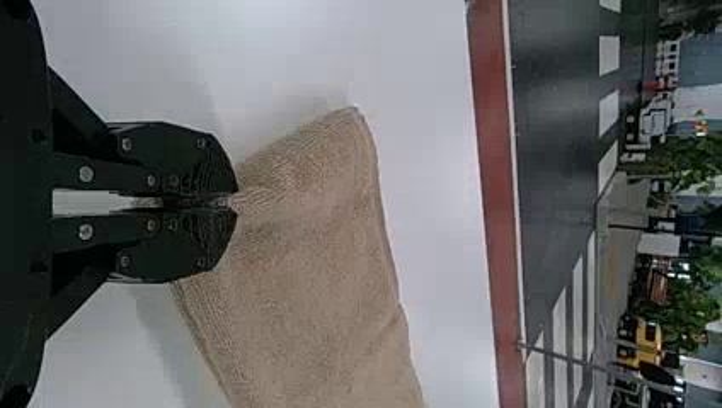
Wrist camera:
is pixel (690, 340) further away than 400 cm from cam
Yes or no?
yes
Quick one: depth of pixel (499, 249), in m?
2.79 m
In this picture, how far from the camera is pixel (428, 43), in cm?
39 cm
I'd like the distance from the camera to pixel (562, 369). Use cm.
473 cm
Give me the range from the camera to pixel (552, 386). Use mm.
4358 mm
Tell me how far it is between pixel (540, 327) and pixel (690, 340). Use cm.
700 cm
